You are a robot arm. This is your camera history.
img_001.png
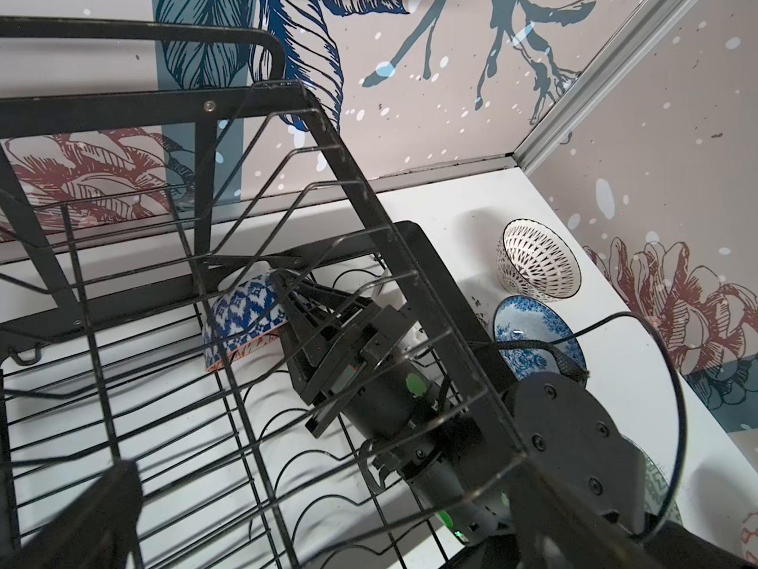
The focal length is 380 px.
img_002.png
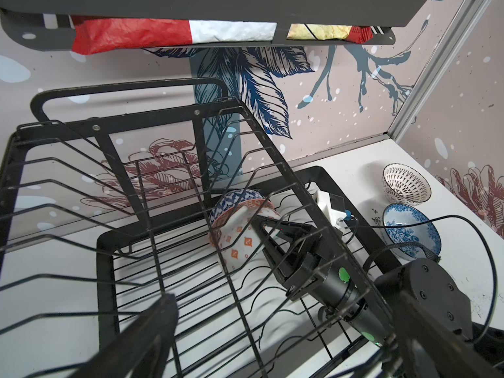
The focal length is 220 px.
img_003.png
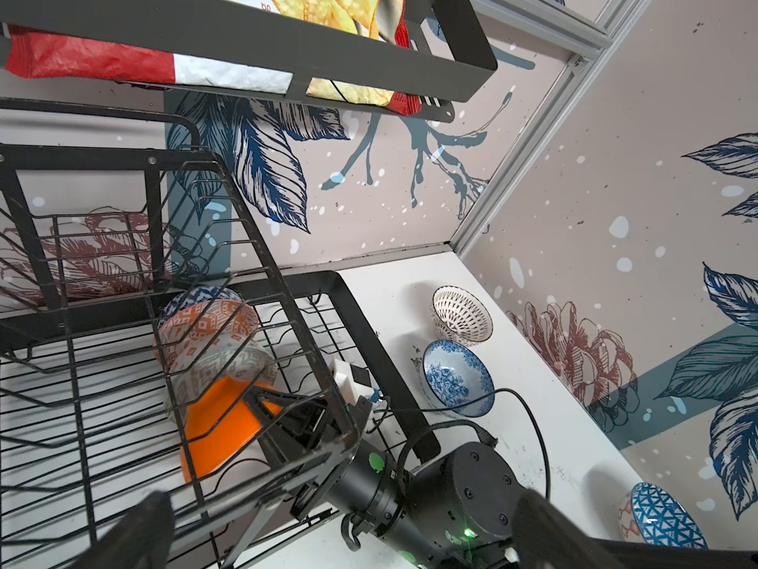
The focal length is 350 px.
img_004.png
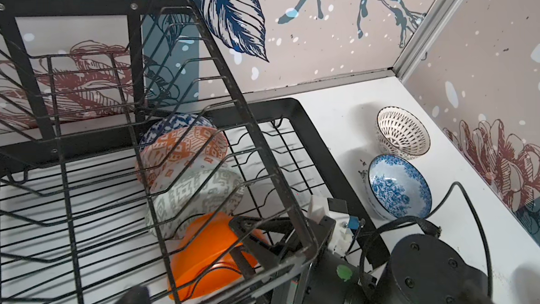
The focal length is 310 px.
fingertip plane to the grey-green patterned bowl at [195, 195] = 221 millimeters.
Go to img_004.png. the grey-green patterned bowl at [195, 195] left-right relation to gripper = Left.
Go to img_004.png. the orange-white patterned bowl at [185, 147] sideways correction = 133 millimeters to the left.
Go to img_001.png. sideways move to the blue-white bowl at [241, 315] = 57 millimeters to the left.
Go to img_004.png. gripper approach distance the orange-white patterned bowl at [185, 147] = 258 millimeters.
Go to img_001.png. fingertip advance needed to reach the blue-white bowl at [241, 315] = 170 millimeters.
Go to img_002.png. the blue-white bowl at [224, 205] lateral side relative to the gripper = Left.
